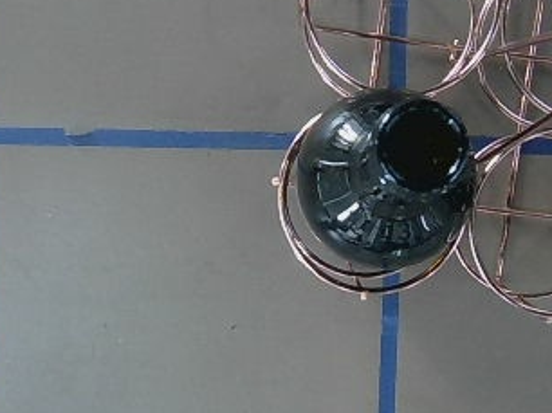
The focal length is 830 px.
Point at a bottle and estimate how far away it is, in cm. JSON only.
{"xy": [385, 172], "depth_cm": 23.0}
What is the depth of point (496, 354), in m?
0.497
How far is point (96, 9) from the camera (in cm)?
47.0
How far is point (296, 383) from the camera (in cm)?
49.8
